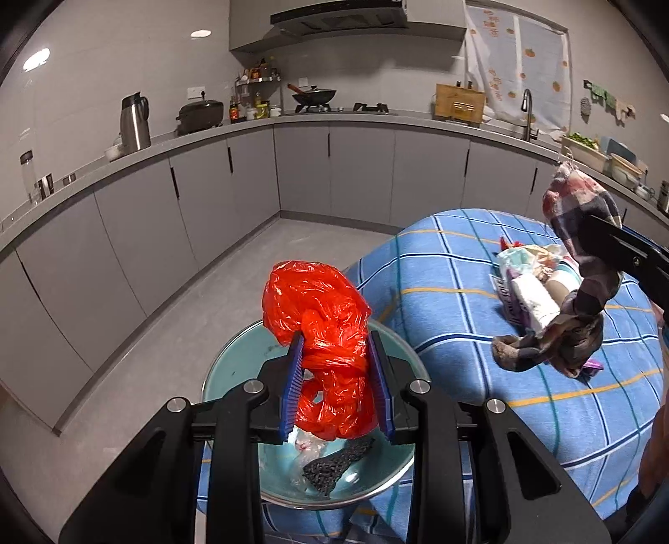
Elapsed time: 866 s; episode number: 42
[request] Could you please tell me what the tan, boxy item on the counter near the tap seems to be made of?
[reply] It seems to be made of wood.
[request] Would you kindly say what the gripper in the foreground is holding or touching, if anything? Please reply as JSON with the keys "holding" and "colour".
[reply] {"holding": "crumpled plastic bag", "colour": "red"}
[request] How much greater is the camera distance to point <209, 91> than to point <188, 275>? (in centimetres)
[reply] 23.5 cm
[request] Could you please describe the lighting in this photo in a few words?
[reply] Bright, fairly even indoor lighting
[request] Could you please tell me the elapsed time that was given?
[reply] The elapsed time given is 866 s.
